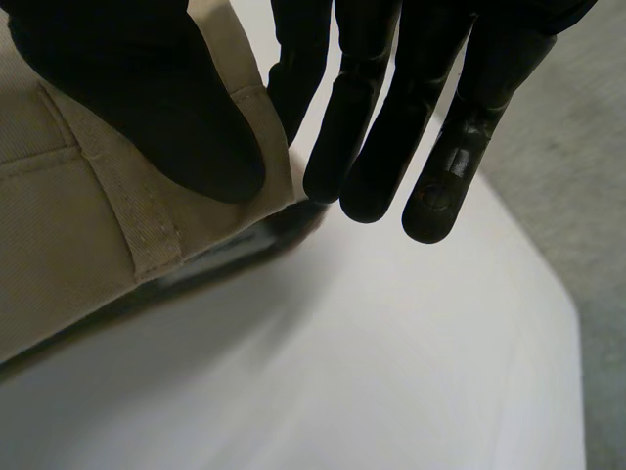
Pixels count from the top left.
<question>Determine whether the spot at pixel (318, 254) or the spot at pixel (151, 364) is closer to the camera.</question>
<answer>The spot at pixel (151, 364).</answer>
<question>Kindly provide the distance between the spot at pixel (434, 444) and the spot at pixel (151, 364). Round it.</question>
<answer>Roughly 19 centimeters.</answer>
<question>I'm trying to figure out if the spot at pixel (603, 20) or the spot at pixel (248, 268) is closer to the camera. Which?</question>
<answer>The spot at pixel (248, 268).</answer>
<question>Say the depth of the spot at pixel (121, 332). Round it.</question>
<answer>Roughly 16 centimeters.</answer>
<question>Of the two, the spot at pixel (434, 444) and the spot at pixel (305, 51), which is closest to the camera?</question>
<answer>The spot at pixel (305, 51).</answer>
